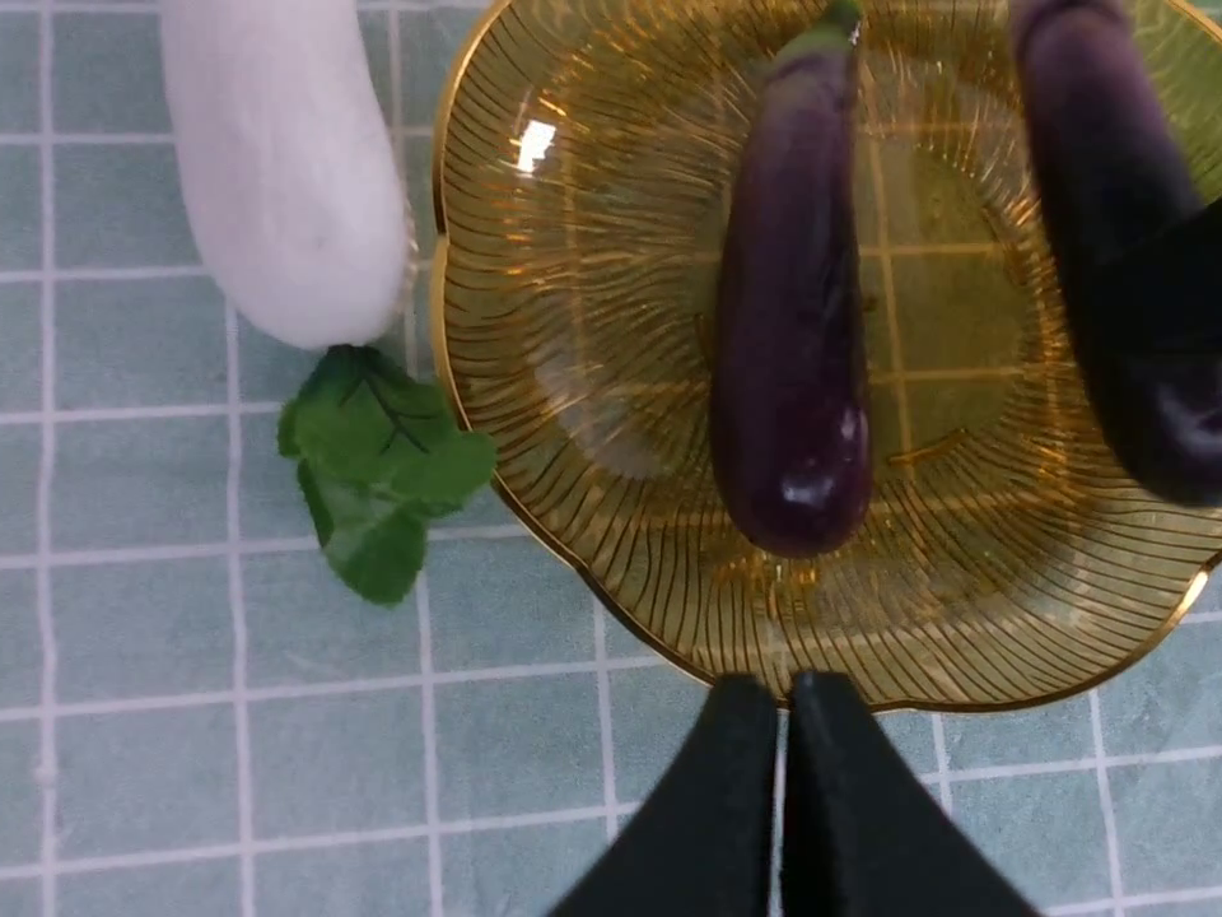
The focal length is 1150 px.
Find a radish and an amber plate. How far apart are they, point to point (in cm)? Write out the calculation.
Radish: at (289, 173), depth ≈ 28.1 cm
Amber plate: at (1018, 575), depth ≈ 33.9 cm
Gap in the image plane ≈ 21.7 cm
Depth gap = 33.9 - 28.1 = 5.8 cm
Distance = sqrt(gap in the image plane^2 + depth gap^2) = sqrt(21.7^2 + 5.8^2) = 22.5 cm
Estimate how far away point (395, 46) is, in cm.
34.5
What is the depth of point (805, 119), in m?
0.300
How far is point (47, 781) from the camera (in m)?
0.300
